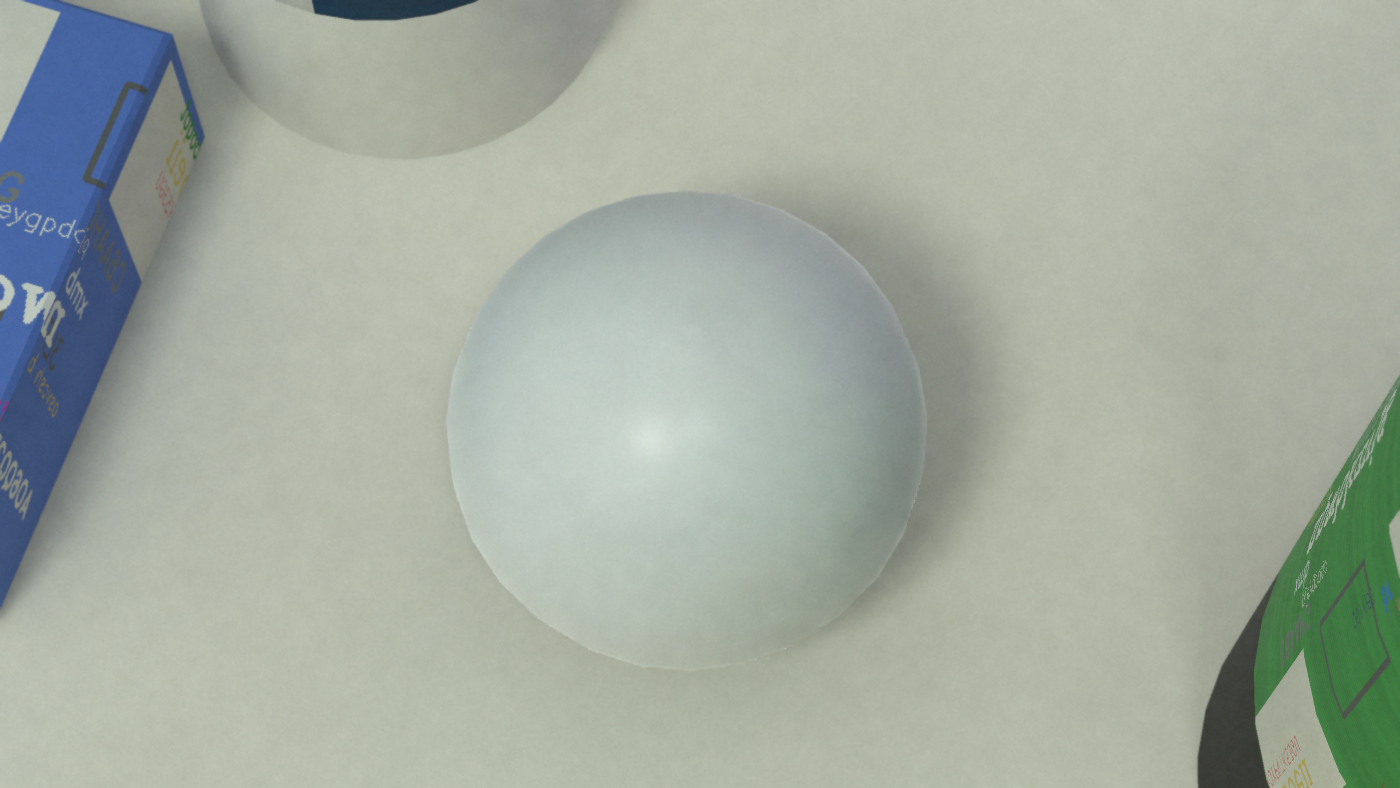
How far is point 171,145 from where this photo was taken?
40.2 centimetres

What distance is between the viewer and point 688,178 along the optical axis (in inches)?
16.34

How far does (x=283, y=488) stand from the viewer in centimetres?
39.7

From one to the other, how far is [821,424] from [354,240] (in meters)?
0.095

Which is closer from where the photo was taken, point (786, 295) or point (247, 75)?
point (786, 295)

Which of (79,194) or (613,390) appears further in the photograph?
(79,194)

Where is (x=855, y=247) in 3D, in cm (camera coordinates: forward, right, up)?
(41.1, 2.2, 2.0)

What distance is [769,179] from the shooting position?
415 millimetres

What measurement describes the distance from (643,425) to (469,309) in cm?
7.4

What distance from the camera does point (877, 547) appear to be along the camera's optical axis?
35.6 cm

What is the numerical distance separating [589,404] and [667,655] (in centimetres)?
3.5

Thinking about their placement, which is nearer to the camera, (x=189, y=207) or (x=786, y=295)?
(x=786, y=295)

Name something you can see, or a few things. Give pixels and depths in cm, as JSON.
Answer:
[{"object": "ball", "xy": [686, 430], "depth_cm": 33.9}]

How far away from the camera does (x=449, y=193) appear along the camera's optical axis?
41.4 centimetres

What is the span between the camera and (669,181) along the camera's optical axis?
415mm

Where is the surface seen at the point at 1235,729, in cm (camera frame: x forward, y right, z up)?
(35.8, 6.5, -4.1)

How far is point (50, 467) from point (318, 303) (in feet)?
0.142

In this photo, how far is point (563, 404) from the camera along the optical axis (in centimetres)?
34.2
